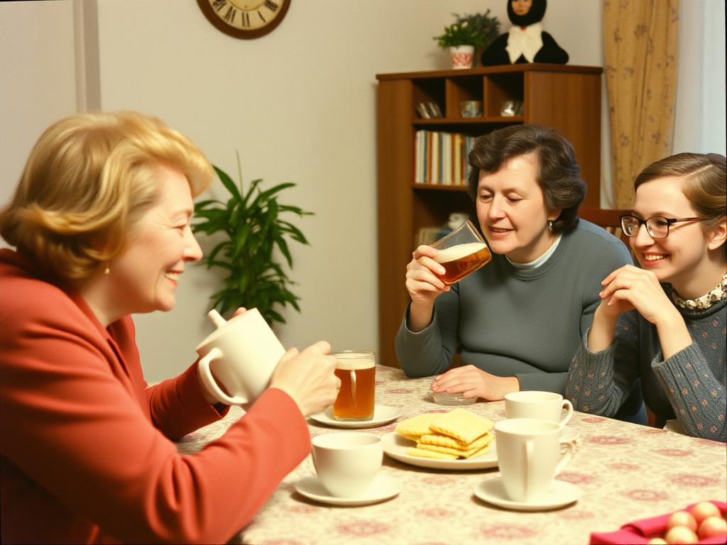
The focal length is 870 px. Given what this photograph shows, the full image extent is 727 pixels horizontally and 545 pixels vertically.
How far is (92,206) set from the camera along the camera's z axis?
1.07 metres

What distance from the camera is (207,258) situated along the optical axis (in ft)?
12.5

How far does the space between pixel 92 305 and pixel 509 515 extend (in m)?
0.61

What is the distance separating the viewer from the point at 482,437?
50.3 inches

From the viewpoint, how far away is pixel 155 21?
3.63 meters

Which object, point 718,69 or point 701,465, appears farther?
point 718,69

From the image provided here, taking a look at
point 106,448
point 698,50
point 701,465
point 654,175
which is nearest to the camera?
point 106,448

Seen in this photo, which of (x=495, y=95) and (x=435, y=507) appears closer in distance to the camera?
(x=435, y=507)

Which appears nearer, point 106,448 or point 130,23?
point 106,448

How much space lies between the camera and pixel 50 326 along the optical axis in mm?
1014

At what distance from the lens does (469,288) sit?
2.12 metres

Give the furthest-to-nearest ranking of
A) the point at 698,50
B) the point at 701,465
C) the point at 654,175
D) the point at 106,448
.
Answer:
the point at 698,50 → the point at 654,175 → the point at 701,465 → the point at 106,448

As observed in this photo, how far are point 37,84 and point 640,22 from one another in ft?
8.28

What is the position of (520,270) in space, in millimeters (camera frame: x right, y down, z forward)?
(379, -6, 2090)

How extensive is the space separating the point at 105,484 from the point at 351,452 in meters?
0.30

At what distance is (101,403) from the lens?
38.5 inches

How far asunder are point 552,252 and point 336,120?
2.31 metres

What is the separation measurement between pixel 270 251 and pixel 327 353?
103 inches

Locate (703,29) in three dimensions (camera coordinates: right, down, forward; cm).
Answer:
(137, -98, 349)

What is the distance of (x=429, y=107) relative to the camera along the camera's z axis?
4102mm

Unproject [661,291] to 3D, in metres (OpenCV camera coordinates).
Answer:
(0.53, 0.03, 1.54)

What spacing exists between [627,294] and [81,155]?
962 mm

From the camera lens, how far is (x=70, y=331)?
1.02 m
